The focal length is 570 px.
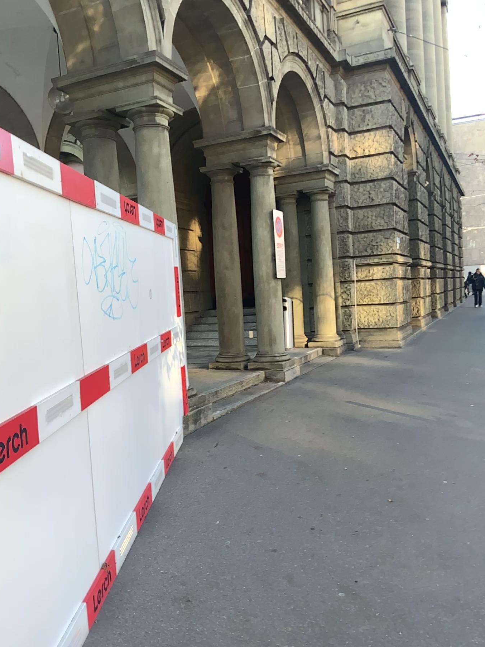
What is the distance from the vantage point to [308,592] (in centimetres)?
282

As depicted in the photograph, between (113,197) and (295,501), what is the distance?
2354mm

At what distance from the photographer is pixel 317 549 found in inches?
128

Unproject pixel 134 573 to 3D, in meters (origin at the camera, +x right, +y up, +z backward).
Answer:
(-0.58, -1.34, -3.07)

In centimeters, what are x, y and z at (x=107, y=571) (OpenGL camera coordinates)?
(-66, -121, -279)

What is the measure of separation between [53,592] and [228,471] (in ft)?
8.14

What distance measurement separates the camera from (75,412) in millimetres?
2582

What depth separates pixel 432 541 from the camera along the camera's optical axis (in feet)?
10.8

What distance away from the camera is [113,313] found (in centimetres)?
332

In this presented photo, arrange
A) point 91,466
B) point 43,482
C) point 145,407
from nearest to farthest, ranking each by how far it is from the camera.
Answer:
point 43,482
point 91,466
point 145,407

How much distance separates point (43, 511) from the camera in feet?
7.15

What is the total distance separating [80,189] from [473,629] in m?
2.72

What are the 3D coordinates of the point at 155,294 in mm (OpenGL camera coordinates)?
(-665, 225, -4392)

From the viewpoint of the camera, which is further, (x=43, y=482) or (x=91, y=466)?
(x=91, y=466)

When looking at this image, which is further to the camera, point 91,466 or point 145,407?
point 145,407

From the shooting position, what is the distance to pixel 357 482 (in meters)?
4.23

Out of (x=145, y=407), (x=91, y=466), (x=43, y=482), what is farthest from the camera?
(x=145, y=407)

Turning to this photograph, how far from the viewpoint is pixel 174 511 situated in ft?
12.7

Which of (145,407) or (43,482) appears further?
(145,407)

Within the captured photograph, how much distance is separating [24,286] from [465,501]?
125 inches

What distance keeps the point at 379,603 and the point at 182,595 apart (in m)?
0.96

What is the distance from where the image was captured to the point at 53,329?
238cm

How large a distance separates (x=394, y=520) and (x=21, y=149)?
9.75ft
